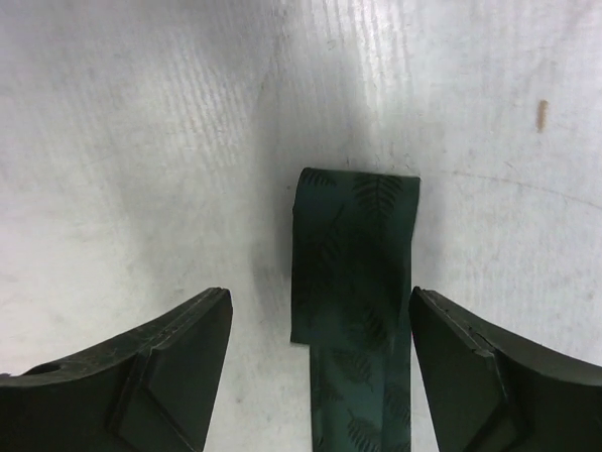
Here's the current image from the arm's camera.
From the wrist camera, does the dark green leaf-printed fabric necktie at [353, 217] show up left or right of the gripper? right
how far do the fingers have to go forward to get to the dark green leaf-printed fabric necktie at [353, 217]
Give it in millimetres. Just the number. 12
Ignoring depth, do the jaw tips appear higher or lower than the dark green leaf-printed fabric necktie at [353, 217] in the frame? lower
